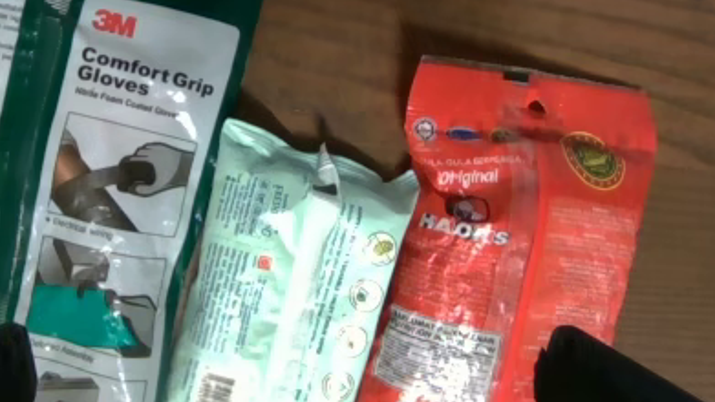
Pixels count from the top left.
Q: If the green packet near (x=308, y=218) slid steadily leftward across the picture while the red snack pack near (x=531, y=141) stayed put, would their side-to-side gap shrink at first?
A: No
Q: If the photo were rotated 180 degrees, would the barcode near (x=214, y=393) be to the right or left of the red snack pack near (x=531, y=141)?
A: Right
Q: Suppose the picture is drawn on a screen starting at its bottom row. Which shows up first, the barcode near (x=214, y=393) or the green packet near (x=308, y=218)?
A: The barcode
